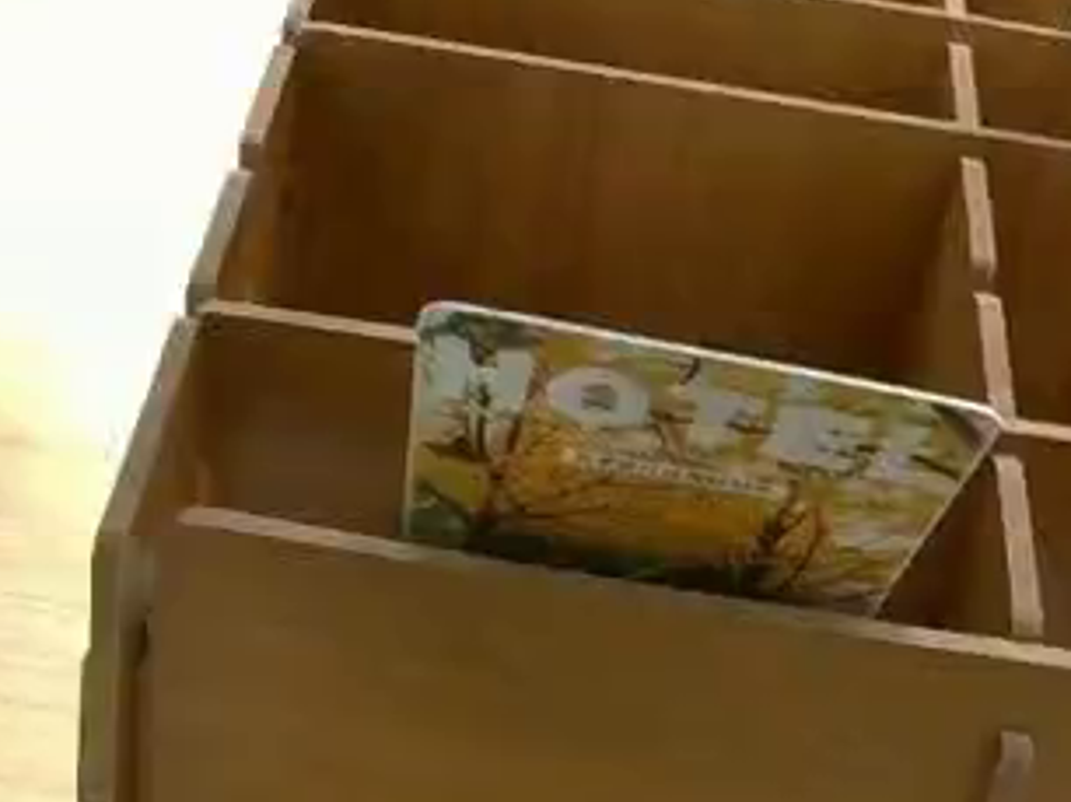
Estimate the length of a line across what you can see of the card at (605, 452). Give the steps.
Real size ≈ 4.5 cm
Edge pixels: (412, 418), (946, 512)
Apparent size = √((946 - 412)² + (512 - 418)²) = 542 px
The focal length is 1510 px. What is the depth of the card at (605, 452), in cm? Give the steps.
Depth = focal length × real size / apparent size = 1510 × 4.5 / 542 = 12.5 cm
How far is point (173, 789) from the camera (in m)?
0.144
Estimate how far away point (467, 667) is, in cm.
13.6
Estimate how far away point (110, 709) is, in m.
0.136
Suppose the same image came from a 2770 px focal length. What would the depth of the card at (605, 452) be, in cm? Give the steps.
Depth = focal length × real size / apparent size = 2770 × 4.5 / 542 = 23.0 cm
